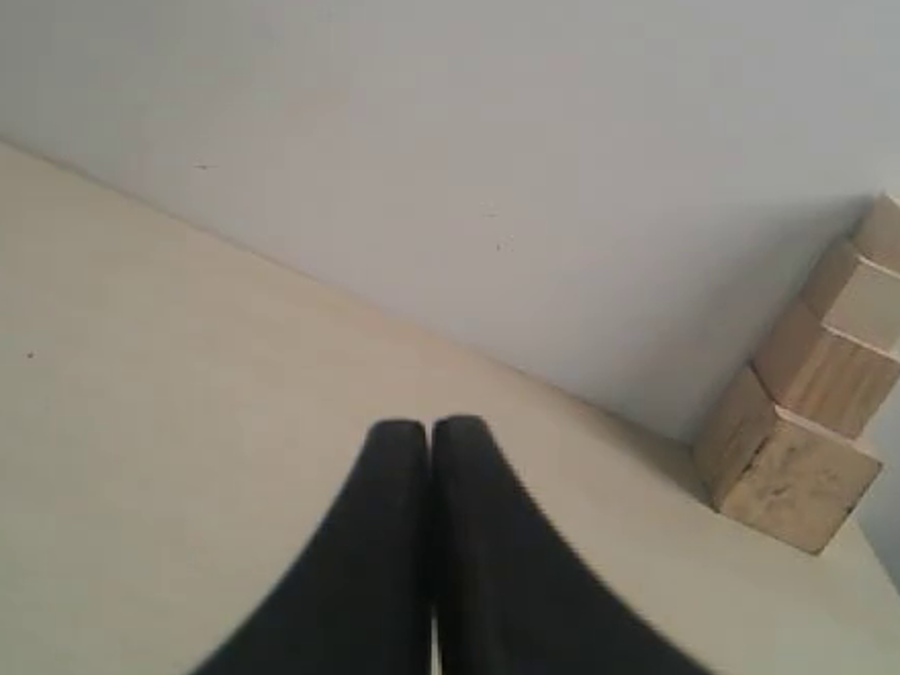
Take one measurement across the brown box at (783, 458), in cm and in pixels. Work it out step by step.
True size ≈ 8.1 cm
Opposite edges: (741, 521), (809, 421)
Size in pixels = √((809 − 741)² + (521 − 421)²) = 121 px
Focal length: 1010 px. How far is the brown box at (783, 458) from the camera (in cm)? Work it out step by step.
Depth = focal length × true size ÷ size in pixels = 1010 × 8.1 ÷ 121 = 67.6 cm
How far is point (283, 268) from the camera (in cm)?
68.1
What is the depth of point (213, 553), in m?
0.419
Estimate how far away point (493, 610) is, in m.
0.077
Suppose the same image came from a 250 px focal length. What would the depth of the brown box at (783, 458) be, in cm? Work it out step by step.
Depth = focal length × true size ÷ size in pixels = 250 × 8.1 ÷ 121 = 16.7 cm
